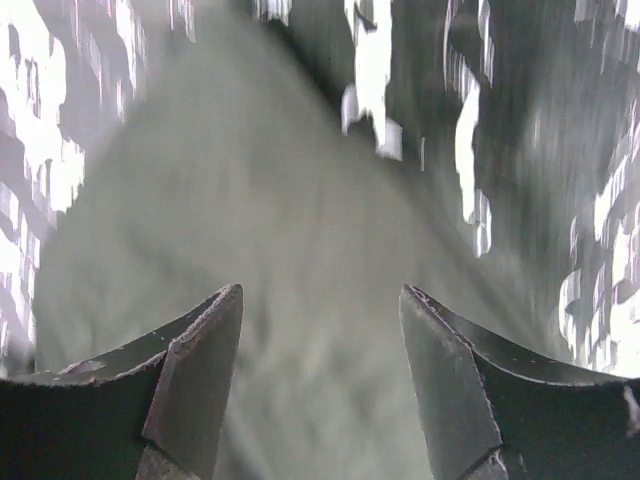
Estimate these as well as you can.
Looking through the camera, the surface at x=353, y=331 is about 246 mm away.
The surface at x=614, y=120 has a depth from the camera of 162 mm.
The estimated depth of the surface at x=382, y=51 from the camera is 175 mm.
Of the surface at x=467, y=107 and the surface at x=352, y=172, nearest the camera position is the surface at x=467, y=107.
